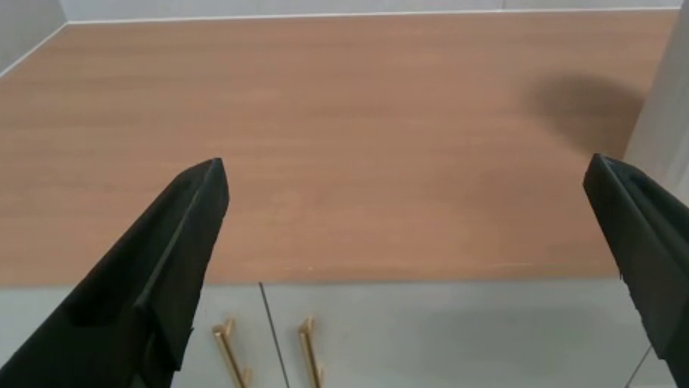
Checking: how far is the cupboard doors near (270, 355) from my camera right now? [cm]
53.7 cm

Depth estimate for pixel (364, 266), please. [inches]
16.6 in

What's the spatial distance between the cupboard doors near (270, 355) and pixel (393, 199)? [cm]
22.1 cm

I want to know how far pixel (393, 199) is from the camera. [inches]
19.0 in

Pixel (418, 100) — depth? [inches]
24.7 in

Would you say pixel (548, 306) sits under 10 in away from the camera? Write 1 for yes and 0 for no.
0

